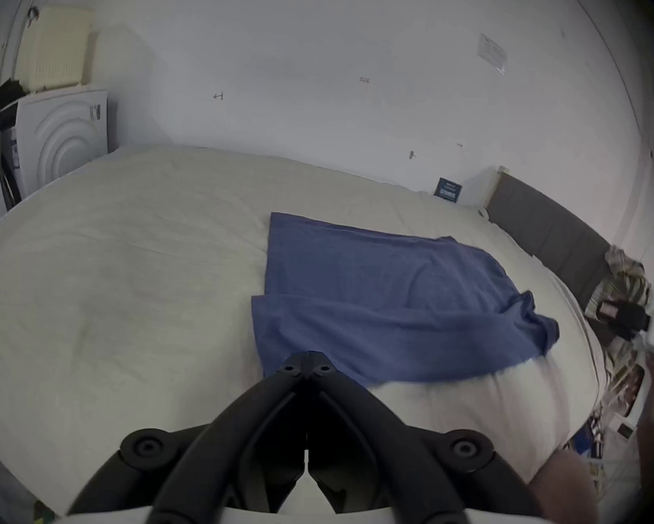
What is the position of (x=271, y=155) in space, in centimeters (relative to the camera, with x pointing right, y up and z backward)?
(-25.9, 51.0, -99.6)

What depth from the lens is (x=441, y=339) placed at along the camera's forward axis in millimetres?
312

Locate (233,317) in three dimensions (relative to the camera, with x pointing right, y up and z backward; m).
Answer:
(-0.112, -0.067, -0.255)

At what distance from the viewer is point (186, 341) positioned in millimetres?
209

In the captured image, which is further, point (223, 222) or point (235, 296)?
point (223, 222)

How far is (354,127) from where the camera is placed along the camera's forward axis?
0.953 meters

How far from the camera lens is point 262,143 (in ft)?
3.139

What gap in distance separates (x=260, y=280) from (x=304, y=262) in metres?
0.086

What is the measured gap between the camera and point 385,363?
0.263 metres

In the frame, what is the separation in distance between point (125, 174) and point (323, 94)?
86.0 centimetres

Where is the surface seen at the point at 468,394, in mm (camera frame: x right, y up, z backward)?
(202, -185, -250)

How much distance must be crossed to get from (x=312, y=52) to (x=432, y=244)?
0.936 metres

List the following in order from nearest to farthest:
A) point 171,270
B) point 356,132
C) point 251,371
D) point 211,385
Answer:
point 211,385
point 251,371
point 171,270
point 356,132

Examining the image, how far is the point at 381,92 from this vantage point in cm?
85.7

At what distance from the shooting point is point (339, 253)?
42.1cm

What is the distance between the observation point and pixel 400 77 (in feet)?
2.669

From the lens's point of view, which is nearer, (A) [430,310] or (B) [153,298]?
(B) [153,298]

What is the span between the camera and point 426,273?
0.454m

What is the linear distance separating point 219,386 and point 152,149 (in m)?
0.996

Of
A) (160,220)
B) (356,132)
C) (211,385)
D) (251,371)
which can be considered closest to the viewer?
(211,385)

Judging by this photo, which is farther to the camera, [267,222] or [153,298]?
[267,222]

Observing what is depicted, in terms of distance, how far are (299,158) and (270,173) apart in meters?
0.384

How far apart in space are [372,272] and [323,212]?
8.60 inches
